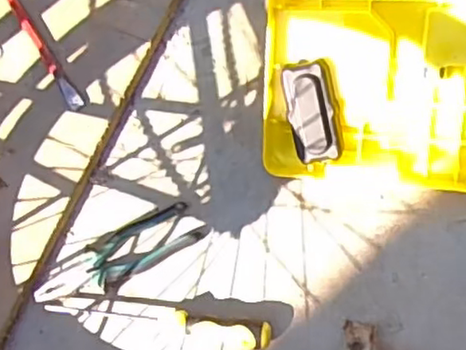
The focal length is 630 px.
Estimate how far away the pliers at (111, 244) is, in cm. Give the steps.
Opposite edges: (37, 297), (188, 207)
True size parallel to the image plane ≈ 19.5 cm
Apparent size = sqrt((188 - 37)^2 + (297 - 207)^2) = 176 px
Distance from the camera = focal length * true size / apparent size = 630 * 19.5 / 176 = 69.8 cm
